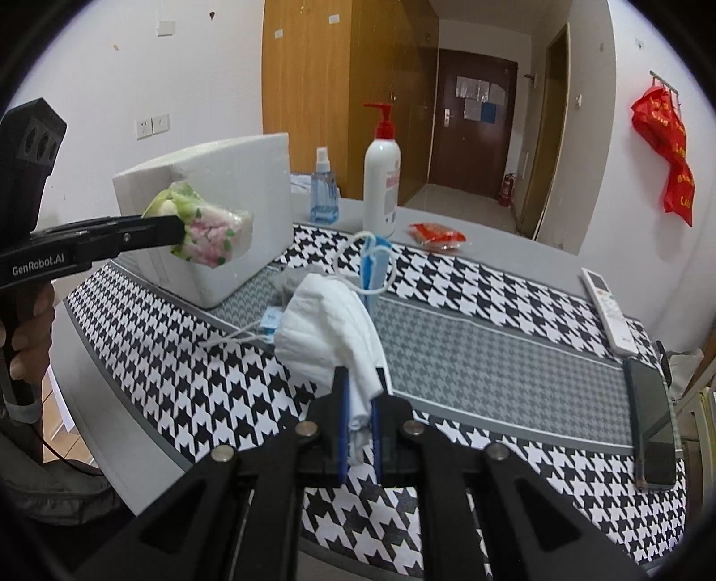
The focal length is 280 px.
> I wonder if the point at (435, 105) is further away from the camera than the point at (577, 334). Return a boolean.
True
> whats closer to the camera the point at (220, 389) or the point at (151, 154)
The point at (220, 389) is nearer.
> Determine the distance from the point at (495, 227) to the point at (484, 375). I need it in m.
About 2.685 metres apart.
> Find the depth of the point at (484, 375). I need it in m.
The camera is 0.211 metres from the point at (484, 375).
